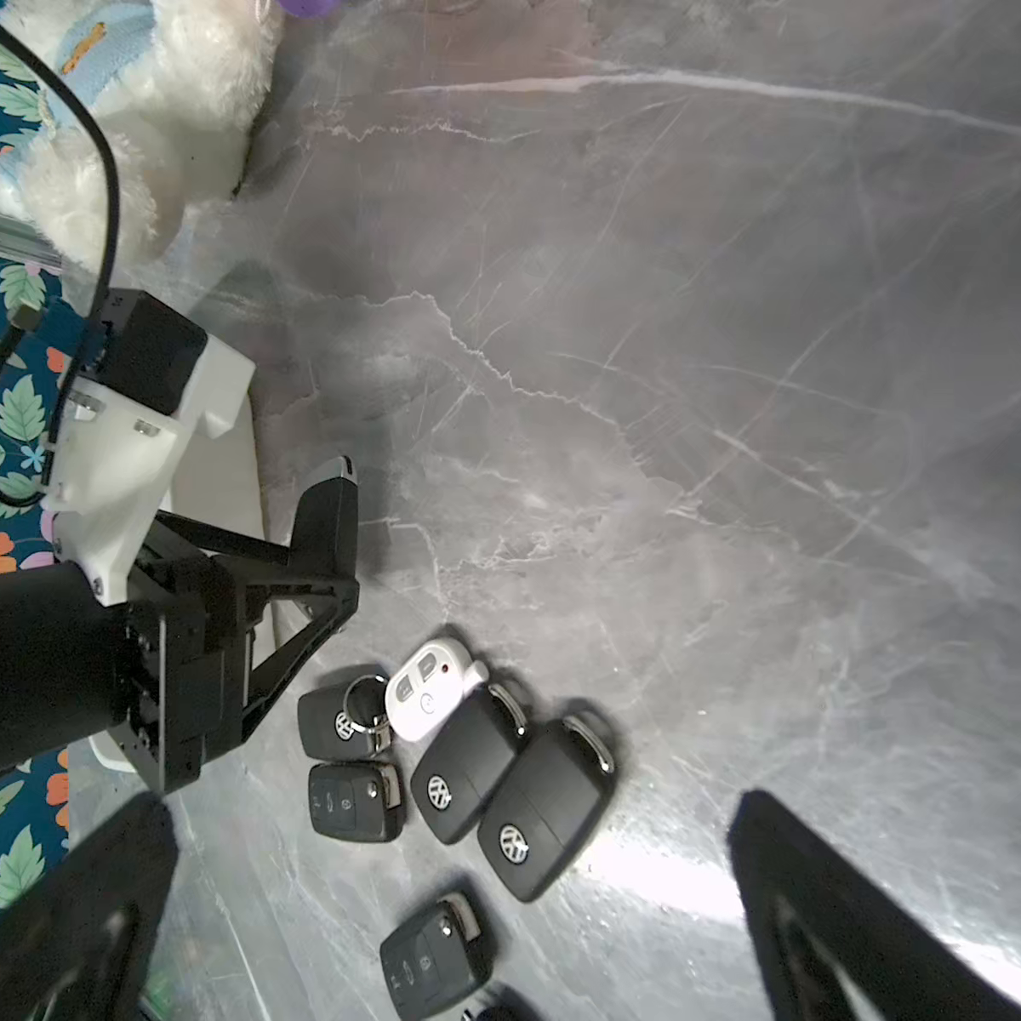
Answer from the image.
Operator: need width of the black key fob at x=474, y=750
(1) 3.3 cm
(2) 6.3 cm
Robot: (1) 3.3 cm
Operator: Range to the black car key at x=554, y=792?
(1) 20.6 cm
(2) 30.8 cm
Robot: (1) 20.6 cm
Operator: The length of the black key fob at x=474, y=750 is what?
(1) 6.8 cm
(2) 10.8 cm
Robot: (1) 6.8 cm
Operator: So how long's the black car key at x=554, y=792?
(1) 3.2 cm
(2) 6.6 cm
(3) 13.4 cm
Robot: (2) 6.6 cm
